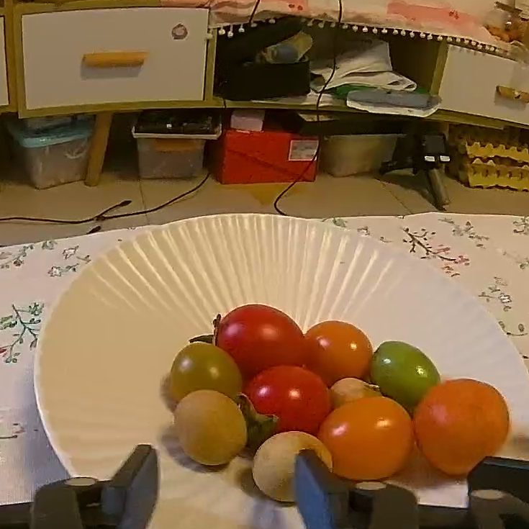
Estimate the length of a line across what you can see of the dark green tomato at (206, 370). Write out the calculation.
True span ≈ 2.7 cm
Endpoints: (169, 373), (238, 369)
Apparent span = √((238 - 169)² + (373 - 369)²) = 69 px
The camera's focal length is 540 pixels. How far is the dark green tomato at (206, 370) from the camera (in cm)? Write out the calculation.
Distance = focal length · true span / apparent span = 540 · 2.7 / 69 = 21.1 cm
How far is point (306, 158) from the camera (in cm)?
116.1
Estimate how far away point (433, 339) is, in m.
0.25
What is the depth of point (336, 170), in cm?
123.5
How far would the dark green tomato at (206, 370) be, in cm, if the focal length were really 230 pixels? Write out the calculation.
Distance = focal length · true span / apparent span = 230 · 2.7 / 69 = 9.0 cm
